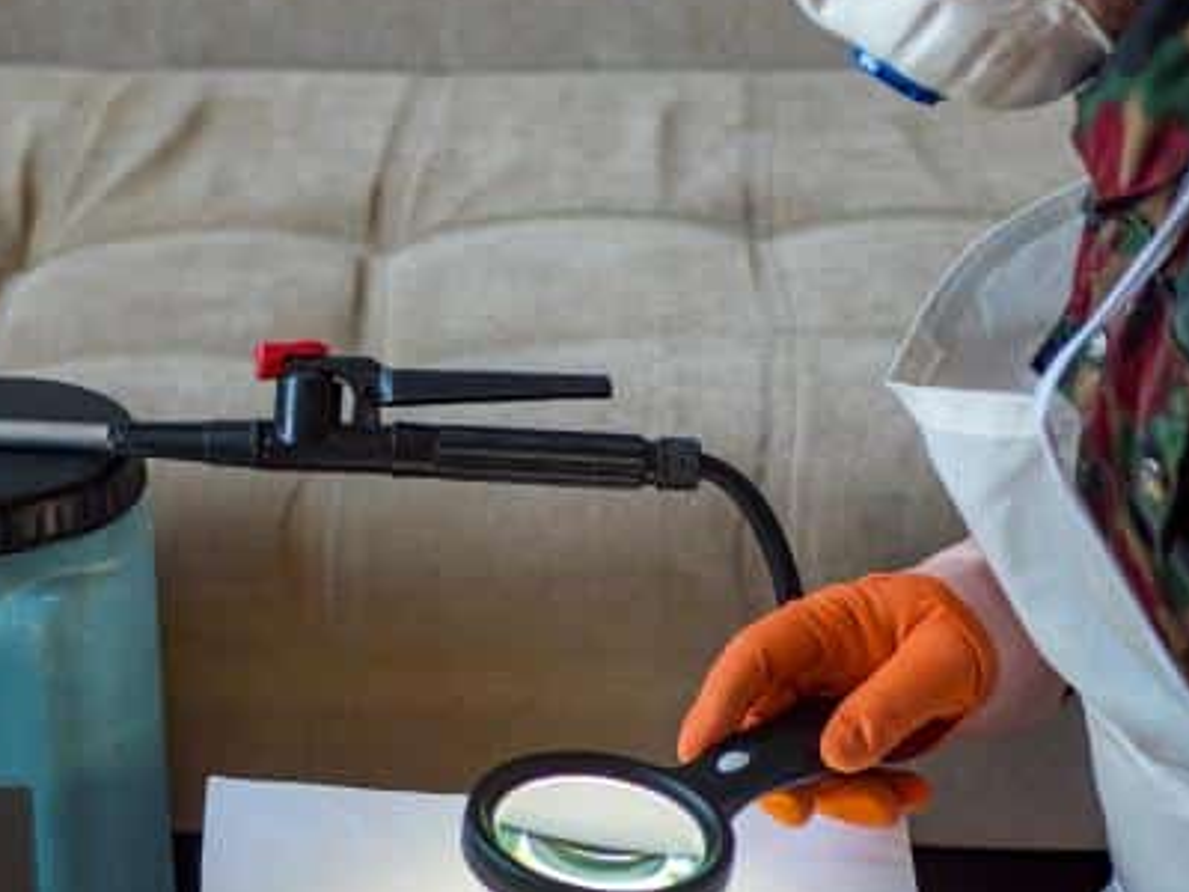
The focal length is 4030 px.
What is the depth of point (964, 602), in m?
1.608
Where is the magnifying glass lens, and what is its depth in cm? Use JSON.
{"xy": [598, 834], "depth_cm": 151.4}
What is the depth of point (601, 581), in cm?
179.8
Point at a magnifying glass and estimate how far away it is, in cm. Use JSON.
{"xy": [631, 825], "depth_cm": 151.7}
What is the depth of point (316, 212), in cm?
216.9
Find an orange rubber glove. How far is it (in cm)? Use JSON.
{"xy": [875, 679], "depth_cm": 155.5}
